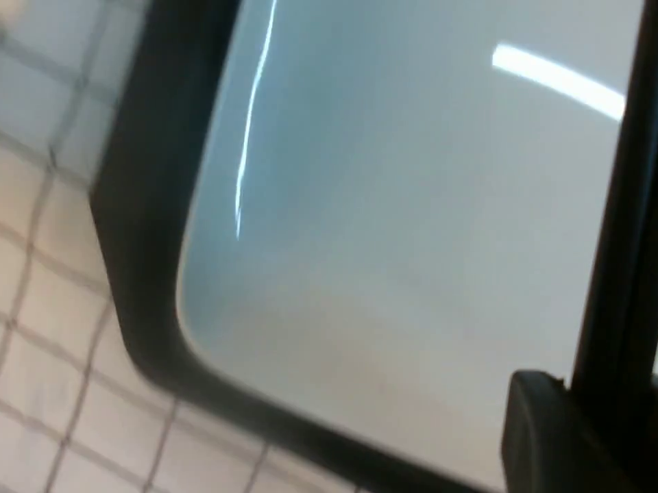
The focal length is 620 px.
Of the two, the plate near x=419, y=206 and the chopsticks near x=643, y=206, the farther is the plate.
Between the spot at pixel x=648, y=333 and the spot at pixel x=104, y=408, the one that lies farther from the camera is the spot at pixel x=104, y=408.
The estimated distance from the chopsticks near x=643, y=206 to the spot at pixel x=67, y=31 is two hundred fifty-six millimetres.
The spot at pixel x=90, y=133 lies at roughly two hundred eighty-five millimetres from the camera.
